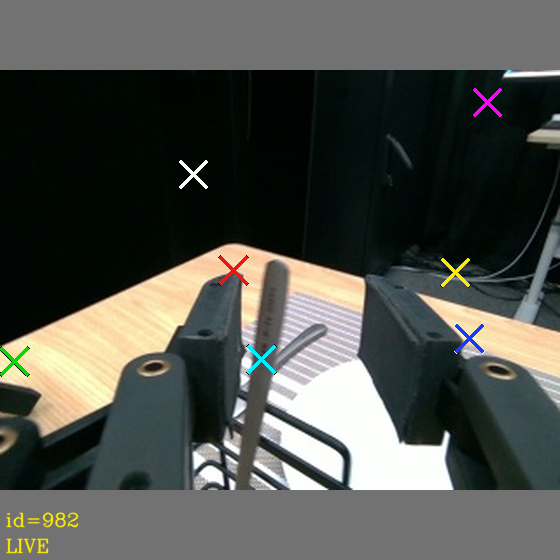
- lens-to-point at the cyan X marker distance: 5.2 inches.
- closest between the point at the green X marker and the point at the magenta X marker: The point at the green X marker.
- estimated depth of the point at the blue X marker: 16.7 inches.
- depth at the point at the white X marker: 57.8 inches.
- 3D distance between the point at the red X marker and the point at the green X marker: 12.0 inches.
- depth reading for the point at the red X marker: 23.3 inches.
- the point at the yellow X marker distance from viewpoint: 76.3 inches.
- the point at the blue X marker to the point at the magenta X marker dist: 66.0 inches.
